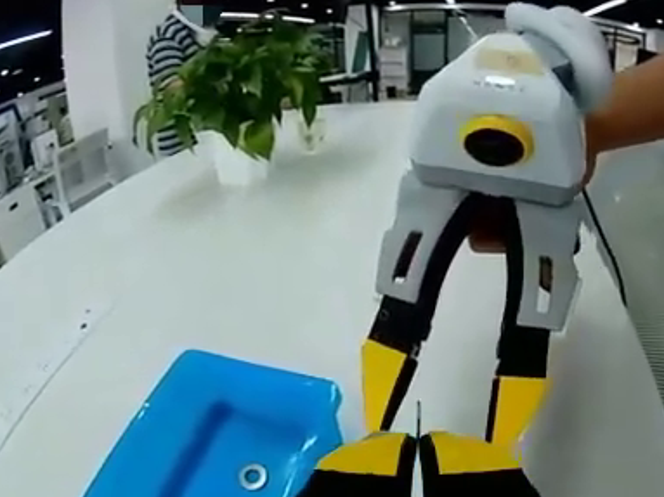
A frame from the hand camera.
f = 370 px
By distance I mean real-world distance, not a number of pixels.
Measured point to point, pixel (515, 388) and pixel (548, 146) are 9.9cm apart.
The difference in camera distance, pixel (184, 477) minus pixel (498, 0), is -421.6cm.
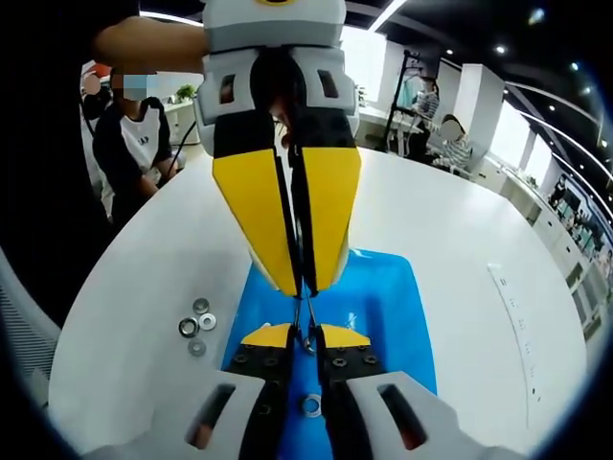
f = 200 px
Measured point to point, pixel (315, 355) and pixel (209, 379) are 10.5cm apart.
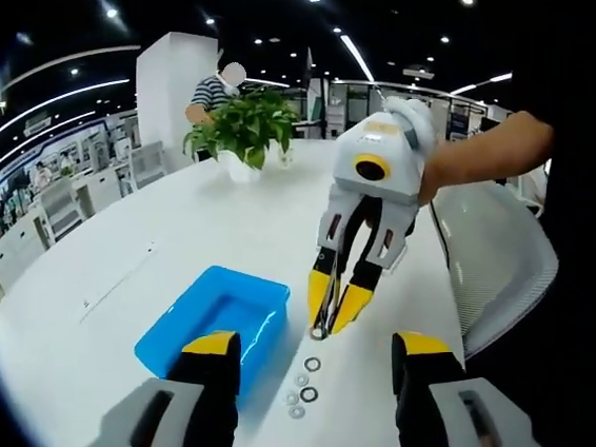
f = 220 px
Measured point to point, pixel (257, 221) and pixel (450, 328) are 44.0cm apart.
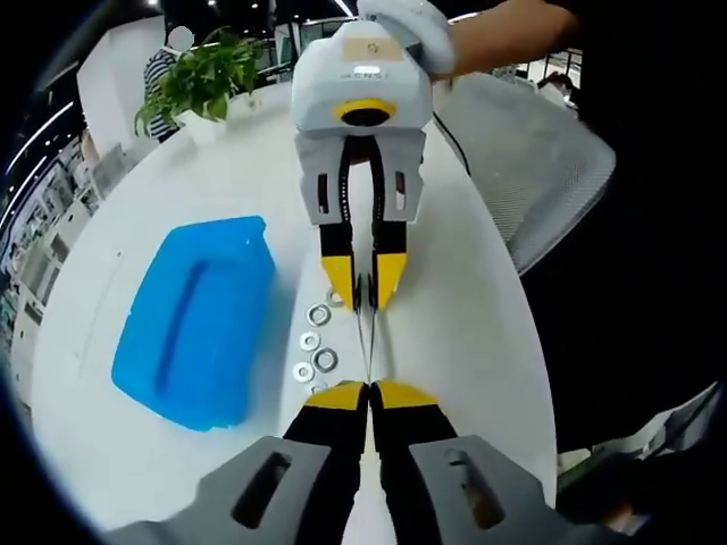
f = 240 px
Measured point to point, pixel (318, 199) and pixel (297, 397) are 13.8cm apart.
